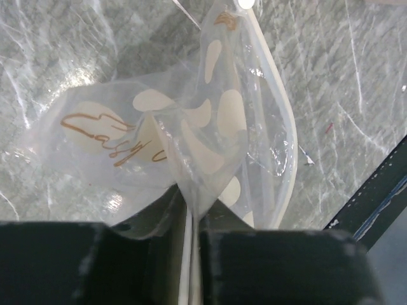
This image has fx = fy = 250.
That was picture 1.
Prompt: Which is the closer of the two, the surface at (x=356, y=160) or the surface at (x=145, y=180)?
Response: surface at (x=145, y=180)

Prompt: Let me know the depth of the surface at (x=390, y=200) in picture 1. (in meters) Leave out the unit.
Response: 0.414

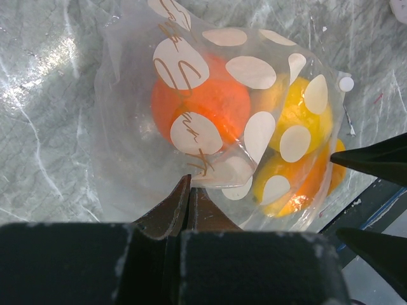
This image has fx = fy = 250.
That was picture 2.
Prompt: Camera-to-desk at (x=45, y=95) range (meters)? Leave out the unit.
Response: 0.181

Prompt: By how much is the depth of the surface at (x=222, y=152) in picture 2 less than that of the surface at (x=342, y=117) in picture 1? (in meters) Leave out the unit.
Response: 0.174

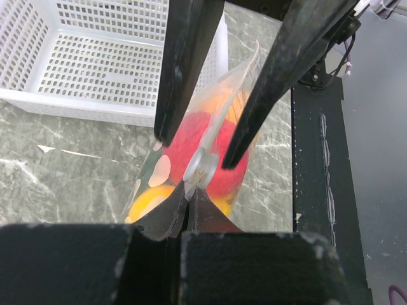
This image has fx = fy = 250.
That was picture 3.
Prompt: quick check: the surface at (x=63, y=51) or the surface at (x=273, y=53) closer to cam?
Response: surface at (x=273, y=53)

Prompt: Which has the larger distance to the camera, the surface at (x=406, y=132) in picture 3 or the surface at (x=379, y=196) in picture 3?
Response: surface at (x=406, y=132) in picture 3

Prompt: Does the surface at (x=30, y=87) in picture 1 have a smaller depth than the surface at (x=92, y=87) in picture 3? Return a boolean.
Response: True

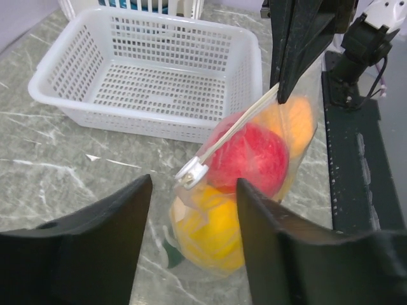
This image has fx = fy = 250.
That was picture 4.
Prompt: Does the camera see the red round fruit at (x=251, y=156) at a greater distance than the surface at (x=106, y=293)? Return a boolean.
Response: True

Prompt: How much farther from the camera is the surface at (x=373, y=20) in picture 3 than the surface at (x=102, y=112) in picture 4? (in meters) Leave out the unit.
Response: 0.357

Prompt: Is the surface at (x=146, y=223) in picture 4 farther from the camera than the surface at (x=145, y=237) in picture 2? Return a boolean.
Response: True

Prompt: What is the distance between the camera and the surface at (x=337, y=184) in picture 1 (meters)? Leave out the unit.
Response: 0.368

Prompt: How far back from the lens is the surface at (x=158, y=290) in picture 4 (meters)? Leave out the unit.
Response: 0.330

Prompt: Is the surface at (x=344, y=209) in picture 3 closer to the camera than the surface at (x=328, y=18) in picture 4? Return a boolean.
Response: False

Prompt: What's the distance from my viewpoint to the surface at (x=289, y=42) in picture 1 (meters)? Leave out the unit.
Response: 0.274

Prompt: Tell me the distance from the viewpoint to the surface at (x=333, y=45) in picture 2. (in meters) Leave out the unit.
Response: 0.253

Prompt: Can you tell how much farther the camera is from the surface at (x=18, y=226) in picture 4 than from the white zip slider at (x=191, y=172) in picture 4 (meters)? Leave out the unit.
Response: 0.168

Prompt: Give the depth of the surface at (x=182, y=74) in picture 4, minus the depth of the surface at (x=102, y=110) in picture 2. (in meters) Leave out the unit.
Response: 0.350

